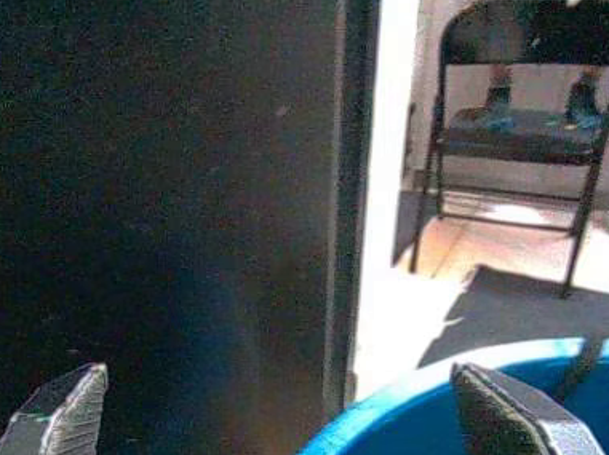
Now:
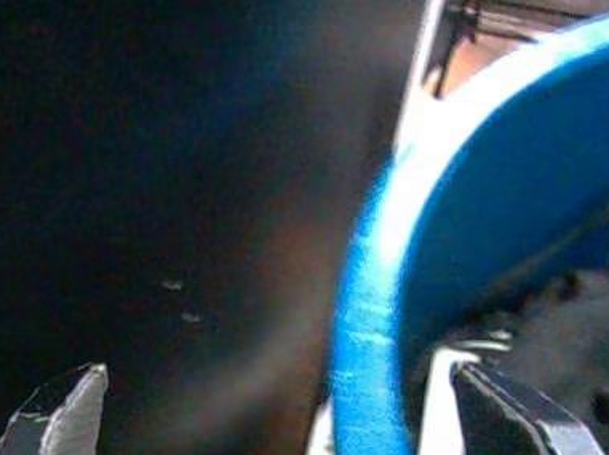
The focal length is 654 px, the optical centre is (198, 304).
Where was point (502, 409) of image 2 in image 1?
on the gripper
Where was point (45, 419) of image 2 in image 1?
on the gripper
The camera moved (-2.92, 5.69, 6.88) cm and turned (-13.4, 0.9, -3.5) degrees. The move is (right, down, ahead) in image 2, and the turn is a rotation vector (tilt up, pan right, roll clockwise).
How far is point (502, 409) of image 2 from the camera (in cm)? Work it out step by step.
Same point in image 1: it moves with the camera, so can't triangulate
Depth by eye ≈ 9.2 cm
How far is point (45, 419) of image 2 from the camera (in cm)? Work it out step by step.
Same point in image 1: it moves with the camera, so can't triangulate
Depth by eye ≈ 9.0 cm
